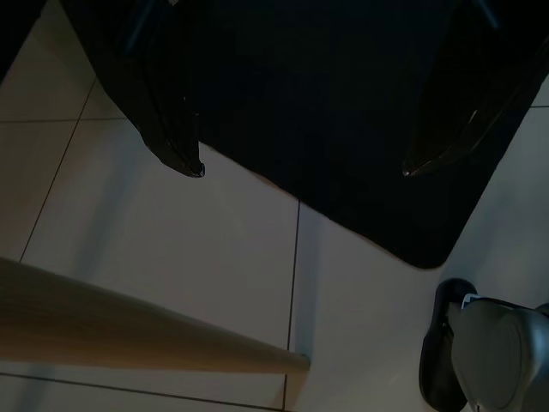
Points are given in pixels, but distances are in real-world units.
- how far apart the point at (x=286, y=222) and the point at (x=419, y=169)
Answer in a sentence.
- The direct distance between the point at (x=286, y=222) and the point at (x=419, y=169) works out to 53.4 cm.
- Distance from camera: which is greater, the point at (x=286, y=222) or the point at (x=419, y=169)? Answer in a sentence.
- Of the point at (x=286, y=222) and the point at (x=419, y=169), the more remote from the camera is the point at (x=286, y=222).
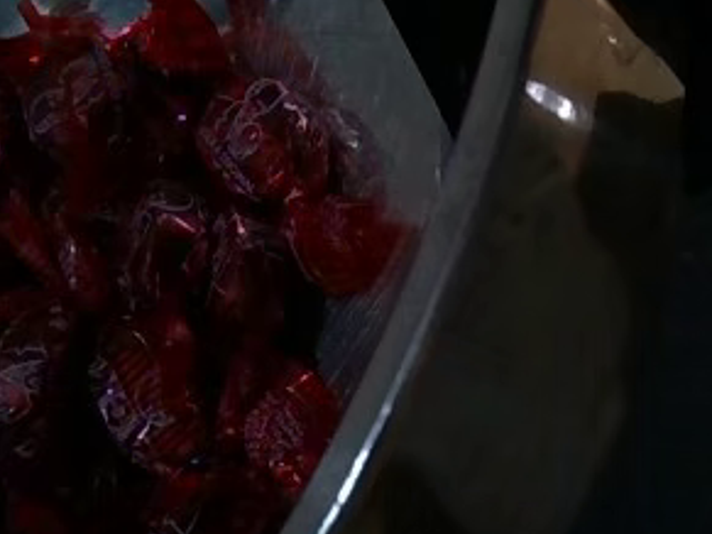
- how far apart the point at (x=385, y=150) and the point at (x=160, y=64)
Answer in a sentence.
- The direct distance between the point at (x=385, y=150) and the point at (x=160, y=64) works out to 4.5 cm.
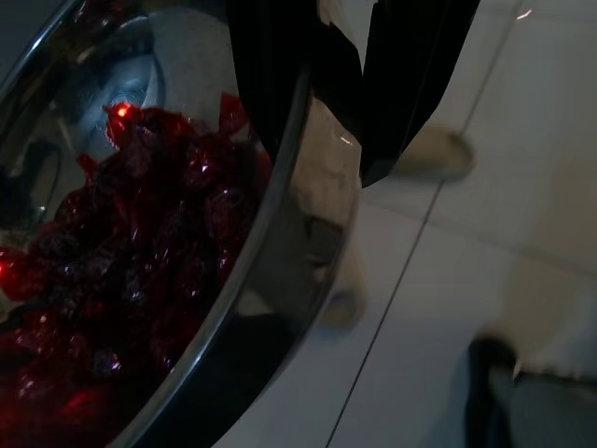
- how far apart the point at (x=130, y=115) and the point at (x=55, y=371)
Answer in a sentence.
- The direct distance between the point at (x=130, y=115) and the point at (x=55, y=371) works out to 11.4 cm.
